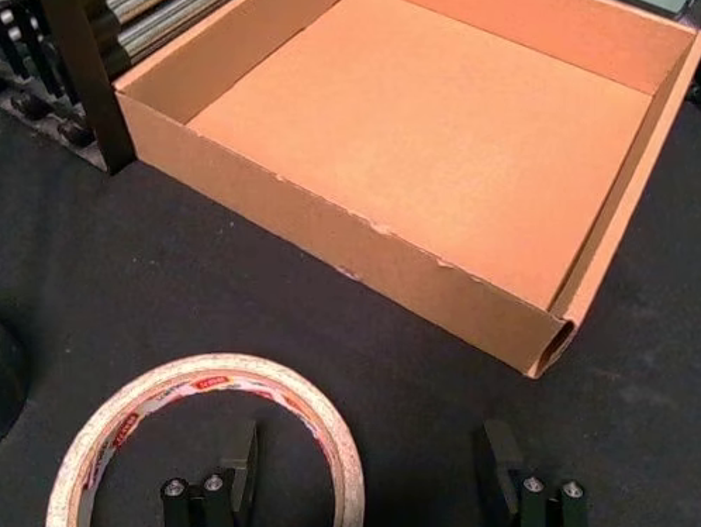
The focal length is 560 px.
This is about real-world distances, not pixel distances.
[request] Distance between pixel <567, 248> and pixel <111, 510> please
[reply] Straight line: 20 cm.
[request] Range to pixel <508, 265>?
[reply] Estimated at 23 cm.
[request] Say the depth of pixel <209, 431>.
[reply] The camera is 18 cm from pixel <209, 431>.
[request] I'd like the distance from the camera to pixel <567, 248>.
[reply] 23 cm, roughly.
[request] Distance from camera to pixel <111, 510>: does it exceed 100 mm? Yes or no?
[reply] Yes
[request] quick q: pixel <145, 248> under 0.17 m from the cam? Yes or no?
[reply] No
